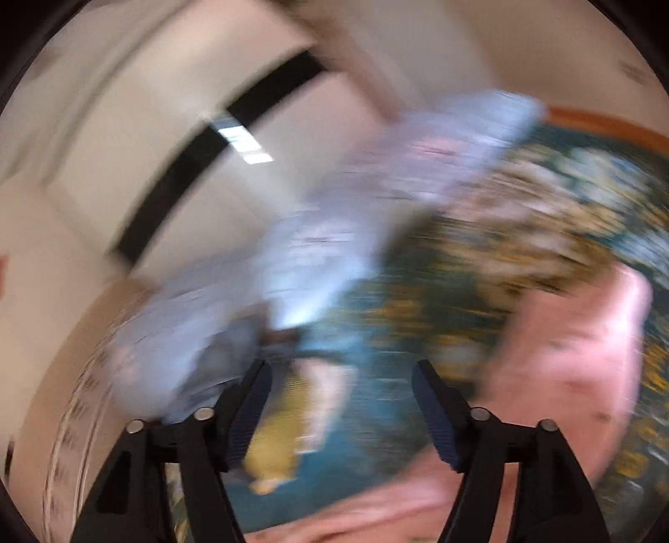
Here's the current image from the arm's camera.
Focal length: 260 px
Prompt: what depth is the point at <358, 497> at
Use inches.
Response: 10.0

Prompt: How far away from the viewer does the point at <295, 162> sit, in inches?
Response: 59.3

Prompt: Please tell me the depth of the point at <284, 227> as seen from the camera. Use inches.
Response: 40.3

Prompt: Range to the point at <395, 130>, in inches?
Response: 39.2

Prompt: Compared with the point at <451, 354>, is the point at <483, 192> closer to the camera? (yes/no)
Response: no

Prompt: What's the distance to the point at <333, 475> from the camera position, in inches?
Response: 12.3

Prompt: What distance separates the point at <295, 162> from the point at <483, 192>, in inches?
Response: 53.5

